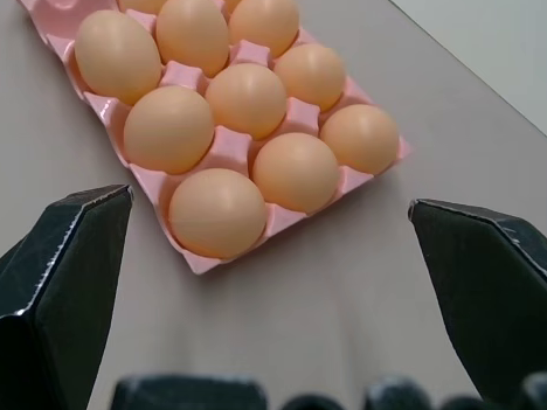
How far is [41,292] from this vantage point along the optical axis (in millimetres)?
58

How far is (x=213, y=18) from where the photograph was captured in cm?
23.8

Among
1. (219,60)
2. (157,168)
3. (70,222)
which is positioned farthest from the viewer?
(219,60)

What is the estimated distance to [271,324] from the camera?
20.3cm

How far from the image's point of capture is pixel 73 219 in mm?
69

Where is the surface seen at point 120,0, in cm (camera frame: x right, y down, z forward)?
(-8.7, -11.7, 25.2)

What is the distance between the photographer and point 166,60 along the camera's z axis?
0.776ft

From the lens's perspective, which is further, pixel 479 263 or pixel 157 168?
pixel 157 168

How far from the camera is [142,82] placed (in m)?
0.21

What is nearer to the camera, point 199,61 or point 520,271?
point 520,271

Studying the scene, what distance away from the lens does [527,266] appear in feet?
0.23

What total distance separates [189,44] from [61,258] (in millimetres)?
193

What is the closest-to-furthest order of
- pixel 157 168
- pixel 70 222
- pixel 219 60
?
pixel 70 222, pixel 157 168, pixel 219 60

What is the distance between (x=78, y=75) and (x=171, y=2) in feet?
0.21

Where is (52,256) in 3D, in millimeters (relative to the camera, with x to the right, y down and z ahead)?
(-31, 7, 62)

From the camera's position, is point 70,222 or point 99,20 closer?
point 70,222

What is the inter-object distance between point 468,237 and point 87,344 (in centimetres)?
6.6

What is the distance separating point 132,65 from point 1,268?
6.77 inches

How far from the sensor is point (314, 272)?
0.731ft

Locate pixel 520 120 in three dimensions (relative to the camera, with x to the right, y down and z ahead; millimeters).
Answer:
(170, -58, 326)

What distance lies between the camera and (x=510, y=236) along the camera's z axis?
0.07m

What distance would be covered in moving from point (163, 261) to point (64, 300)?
15.0 centimetres

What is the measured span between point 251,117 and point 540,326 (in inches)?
6.58
